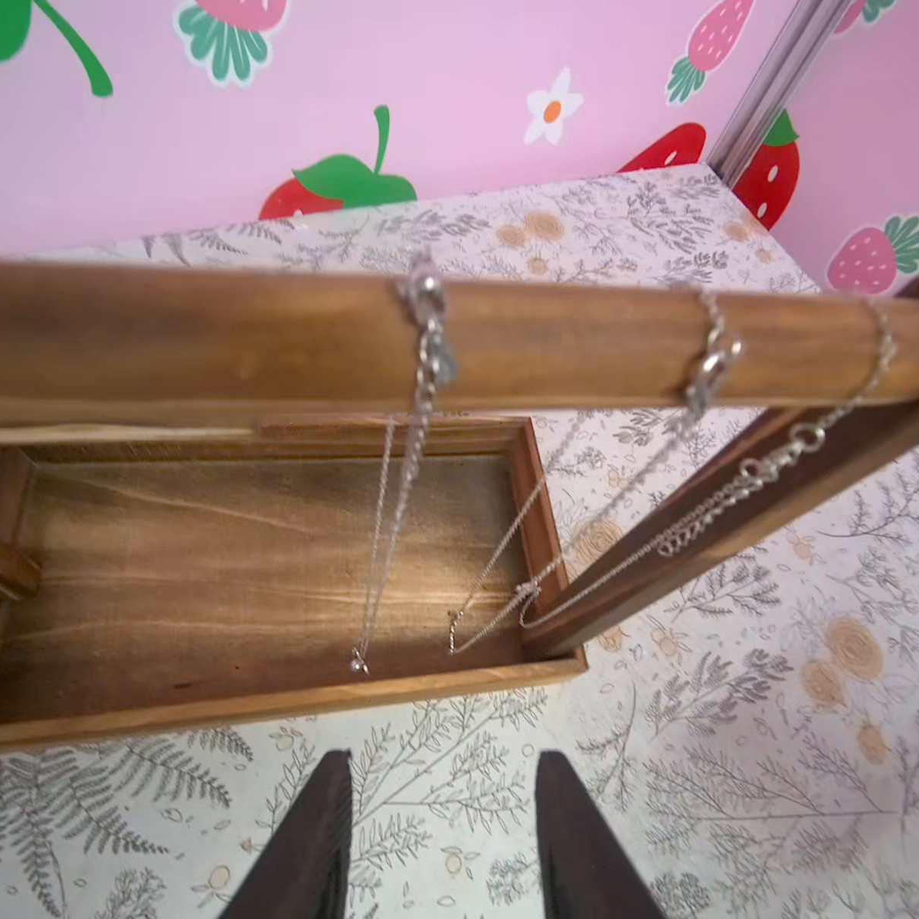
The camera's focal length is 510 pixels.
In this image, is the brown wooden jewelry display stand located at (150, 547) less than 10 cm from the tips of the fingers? no
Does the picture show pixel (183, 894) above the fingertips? no
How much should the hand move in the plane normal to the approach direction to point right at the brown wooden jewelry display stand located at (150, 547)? left: 16.8 cm and down: 7.2 cm
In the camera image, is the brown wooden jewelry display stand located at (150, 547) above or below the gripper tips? above
